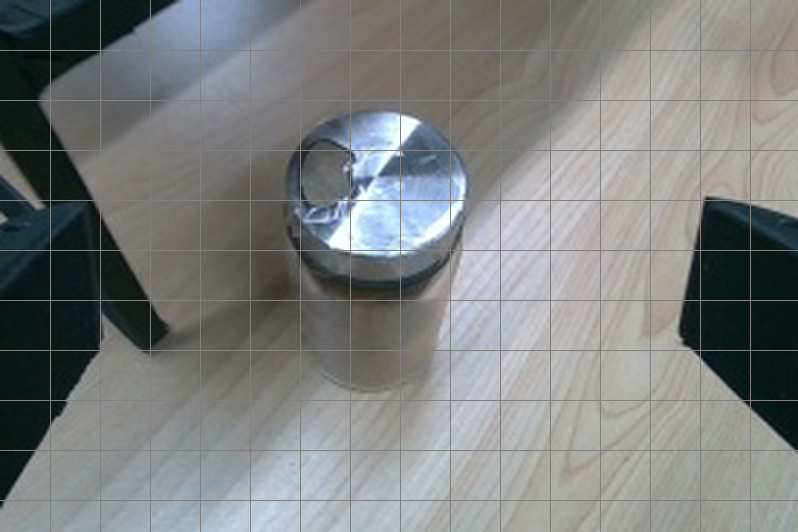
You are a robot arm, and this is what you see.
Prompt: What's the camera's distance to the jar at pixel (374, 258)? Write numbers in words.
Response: twenty-three centimetres

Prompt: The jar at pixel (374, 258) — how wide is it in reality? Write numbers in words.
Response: seven centimetres

